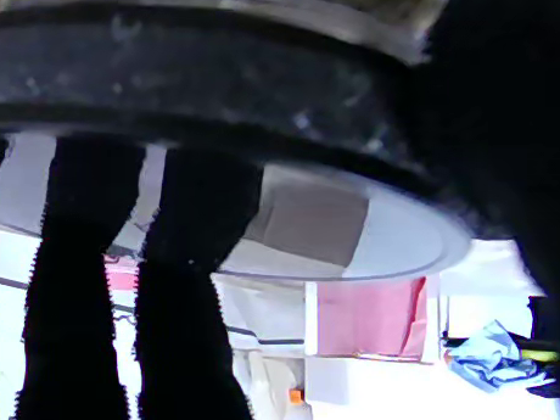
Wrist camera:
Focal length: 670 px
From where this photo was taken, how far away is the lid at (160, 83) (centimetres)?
I'd estimate 7.0 cm.
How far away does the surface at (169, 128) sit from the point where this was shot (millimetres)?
The depth is 70 mm.
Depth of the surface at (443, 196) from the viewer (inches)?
Roughly 3.3 in.
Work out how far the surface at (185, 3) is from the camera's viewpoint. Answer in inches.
Looks like 2.9 in.
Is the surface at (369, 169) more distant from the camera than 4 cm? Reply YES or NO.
YES
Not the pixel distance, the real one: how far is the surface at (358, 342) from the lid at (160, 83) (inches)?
Around 14.2 in, point to point.
